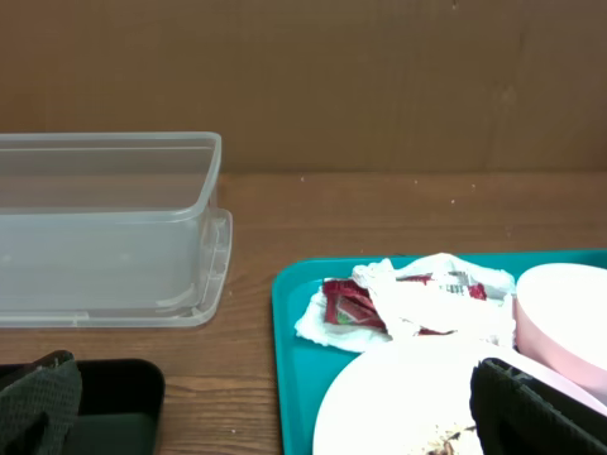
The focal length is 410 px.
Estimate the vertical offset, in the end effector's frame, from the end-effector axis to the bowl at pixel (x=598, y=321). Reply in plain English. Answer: The up/down move of the end effector in its own frame that lines it up with the bowl at pixel (x=598, y=321) is 5.3 inches down.
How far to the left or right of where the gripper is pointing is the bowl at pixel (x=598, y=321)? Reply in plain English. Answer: 10.0 inches to the right, approximately.
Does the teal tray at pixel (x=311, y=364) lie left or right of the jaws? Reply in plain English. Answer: Pretty sure it's right.
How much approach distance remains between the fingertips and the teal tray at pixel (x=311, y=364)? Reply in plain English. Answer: 6.1 inches forward.
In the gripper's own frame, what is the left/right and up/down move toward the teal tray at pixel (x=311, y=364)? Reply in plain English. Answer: It's 1.0 inches to the right and 5.9 inches down.
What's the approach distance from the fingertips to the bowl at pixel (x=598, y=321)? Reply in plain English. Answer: Roughly 7.3 inches.
